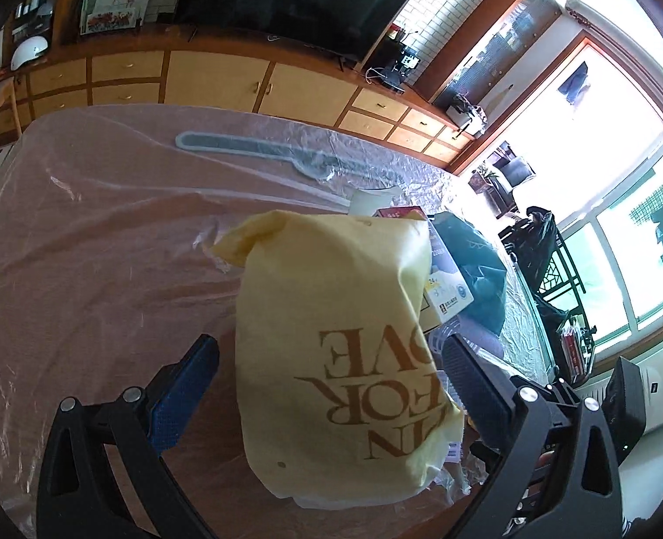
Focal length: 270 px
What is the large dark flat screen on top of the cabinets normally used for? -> It is normally used for watching programmes or showing video.
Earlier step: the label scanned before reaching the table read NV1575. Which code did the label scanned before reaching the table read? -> NV1575
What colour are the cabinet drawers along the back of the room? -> The drawers are a light yellowish tan.
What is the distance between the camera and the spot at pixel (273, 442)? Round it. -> about 9 cm
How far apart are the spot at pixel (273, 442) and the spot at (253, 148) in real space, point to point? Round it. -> about 25 cm
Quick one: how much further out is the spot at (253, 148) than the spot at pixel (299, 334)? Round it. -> about 15 cm
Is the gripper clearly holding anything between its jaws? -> No, its jaws are open on either side of a bag and do not clearly hold anything.
